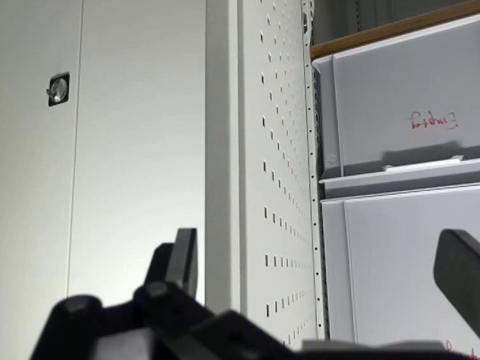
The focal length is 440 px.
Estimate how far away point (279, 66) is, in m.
0.47
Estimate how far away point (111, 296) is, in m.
1.10
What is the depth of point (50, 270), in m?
1.22
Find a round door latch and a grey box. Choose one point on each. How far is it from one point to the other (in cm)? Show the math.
Round door latch: at (59, 82), depth: about 131.6 cm
Grey box: at (429, 96), depth: about 81.9 cm
Offset in the image plane: about 89.5 cm
Depth offset = 131.6 - 81.9 = 49.7 cm
Total distance = sqrt(offset in the image plane^2 + depth offset^2) = sqrt(89.5^2 + 49.7^2) = 102.4 cm
